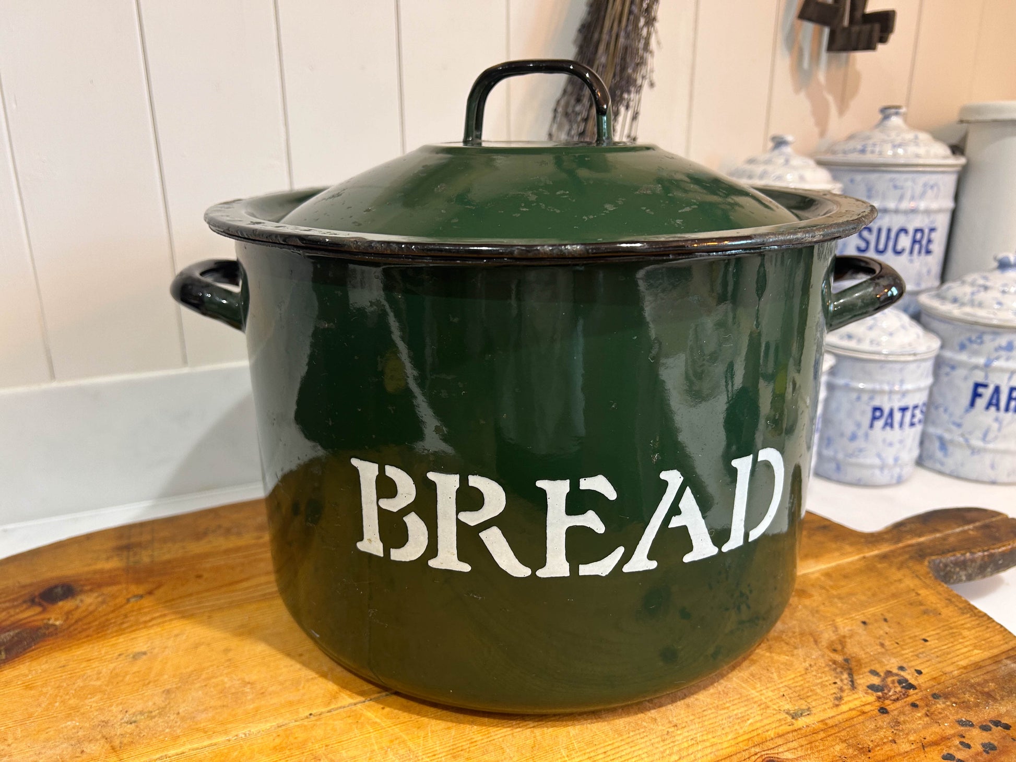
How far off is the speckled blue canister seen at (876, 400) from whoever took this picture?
89.7 cm
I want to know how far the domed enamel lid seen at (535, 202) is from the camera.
54.3 cm
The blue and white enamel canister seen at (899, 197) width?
10.9 cm
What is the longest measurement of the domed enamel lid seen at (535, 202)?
32.1 cm
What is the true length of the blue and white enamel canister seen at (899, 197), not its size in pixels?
16.9 cm
